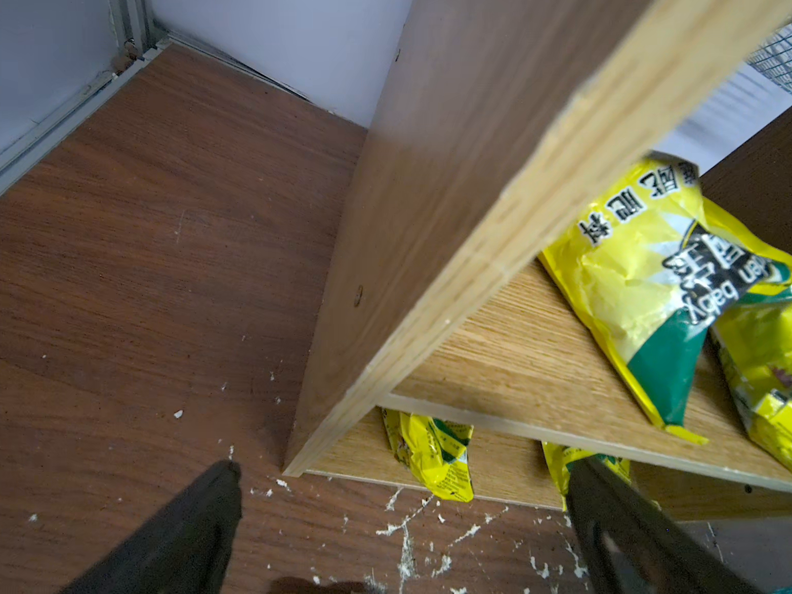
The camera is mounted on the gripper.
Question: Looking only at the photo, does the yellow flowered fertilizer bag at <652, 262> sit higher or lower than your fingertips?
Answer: Higher

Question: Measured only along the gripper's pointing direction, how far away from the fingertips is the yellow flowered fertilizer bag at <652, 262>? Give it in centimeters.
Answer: Approximately 5.4 cm

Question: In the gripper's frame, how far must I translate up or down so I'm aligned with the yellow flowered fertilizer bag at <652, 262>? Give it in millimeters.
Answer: Up by 37 mm

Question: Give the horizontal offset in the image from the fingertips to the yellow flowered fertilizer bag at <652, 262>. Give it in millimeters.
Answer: Right by 94 mm

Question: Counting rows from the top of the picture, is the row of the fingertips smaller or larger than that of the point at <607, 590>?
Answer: Smaller

